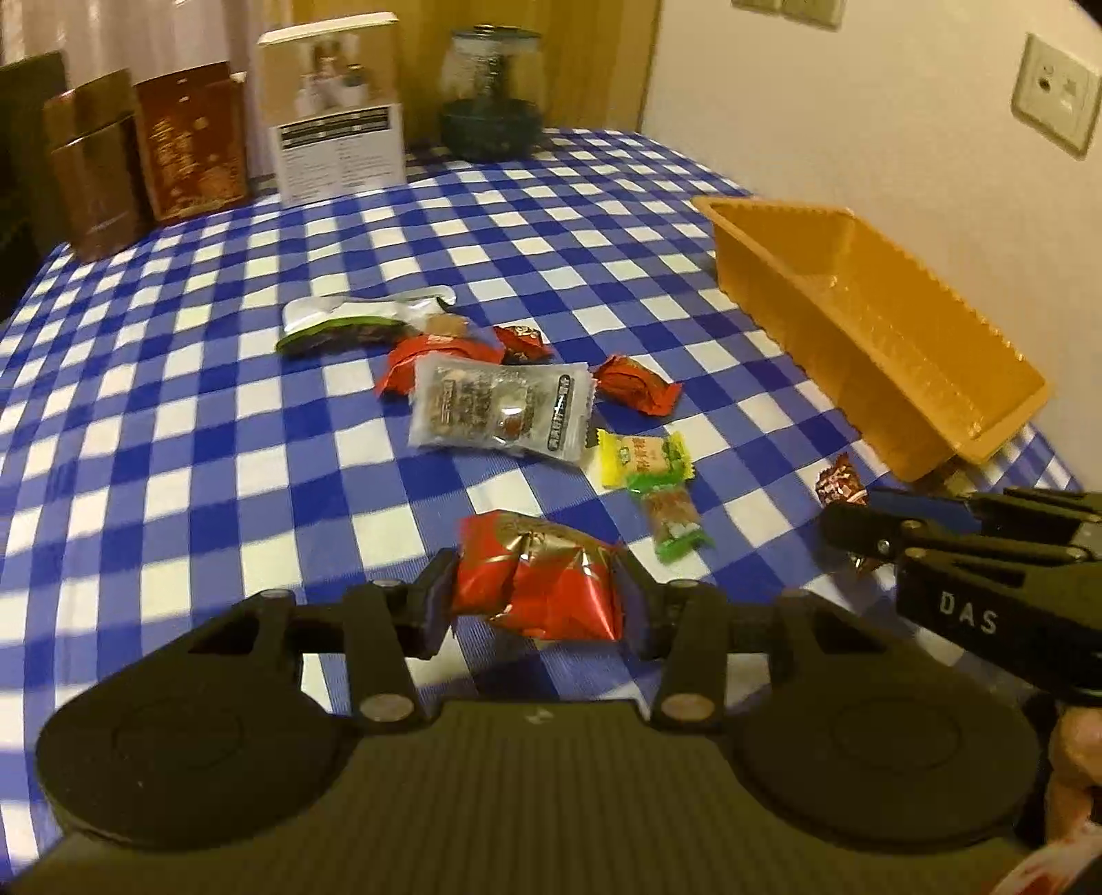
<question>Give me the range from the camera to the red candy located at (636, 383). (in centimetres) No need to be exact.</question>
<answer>approx. 27 centimetres</answer>
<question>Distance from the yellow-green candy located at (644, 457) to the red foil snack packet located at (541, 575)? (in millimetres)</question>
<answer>approx. 117 millimetres</answer>
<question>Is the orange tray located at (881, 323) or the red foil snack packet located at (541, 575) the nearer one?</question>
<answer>the red foil snack packet</answer>
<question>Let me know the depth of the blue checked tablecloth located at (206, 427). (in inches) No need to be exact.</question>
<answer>approx. 10 inches</answer>
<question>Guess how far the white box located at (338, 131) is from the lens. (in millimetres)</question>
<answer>approx. 407 millimetres</answer>
